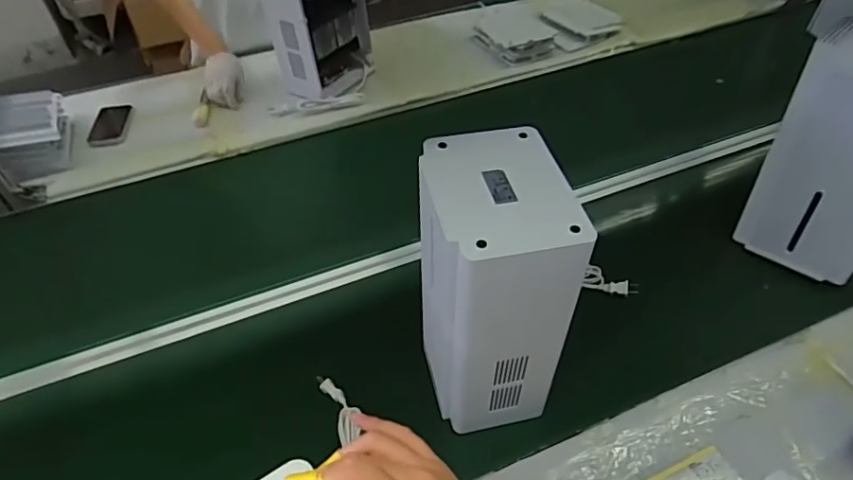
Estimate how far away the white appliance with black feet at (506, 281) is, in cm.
70.2
